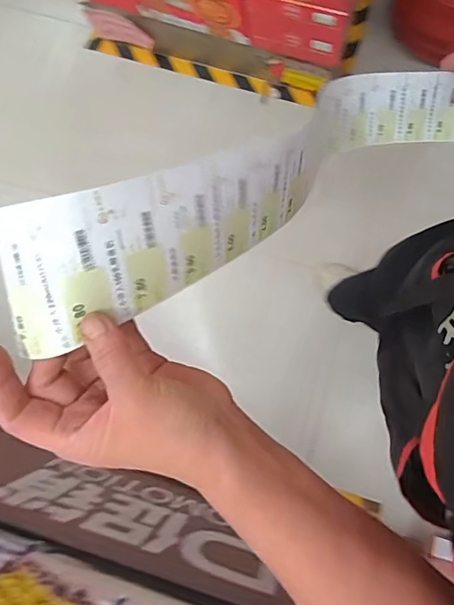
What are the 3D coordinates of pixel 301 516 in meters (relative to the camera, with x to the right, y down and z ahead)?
(0.050, 0.121, 0.310)

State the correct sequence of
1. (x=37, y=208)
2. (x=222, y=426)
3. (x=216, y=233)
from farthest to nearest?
1. (x=216, y=233)
2. (x=222, y=426)
3. (x=37, y=208)

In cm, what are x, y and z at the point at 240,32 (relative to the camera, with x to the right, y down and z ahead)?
(3.7, -74.9, 117.0)

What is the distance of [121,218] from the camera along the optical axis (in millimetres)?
291

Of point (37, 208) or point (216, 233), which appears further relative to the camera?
point (216, 233)

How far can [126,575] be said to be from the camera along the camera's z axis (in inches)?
31.34

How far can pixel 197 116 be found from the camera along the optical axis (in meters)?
1.542

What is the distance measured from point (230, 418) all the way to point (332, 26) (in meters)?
1.033

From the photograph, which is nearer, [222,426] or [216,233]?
[222,426]

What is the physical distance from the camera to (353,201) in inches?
43.84

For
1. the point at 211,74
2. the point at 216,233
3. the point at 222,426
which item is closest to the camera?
the point at 222,426

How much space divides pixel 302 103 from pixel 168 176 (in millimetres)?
1260

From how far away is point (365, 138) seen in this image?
51.4 centimetres

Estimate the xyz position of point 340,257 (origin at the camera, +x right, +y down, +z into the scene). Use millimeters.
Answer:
(330, -136, 1285)

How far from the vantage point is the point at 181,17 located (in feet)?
3.939

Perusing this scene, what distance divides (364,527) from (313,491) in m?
0.041

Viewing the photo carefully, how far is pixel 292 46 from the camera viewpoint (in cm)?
113.4

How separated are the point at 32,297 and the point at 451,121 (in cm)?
48.0

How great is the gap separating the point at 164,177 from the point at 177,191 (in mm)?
13

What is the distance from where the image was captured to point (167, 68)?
1489mm

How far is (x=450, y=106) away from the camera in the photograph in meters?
0.487

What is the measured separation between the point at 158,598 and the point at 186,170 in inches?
25.81
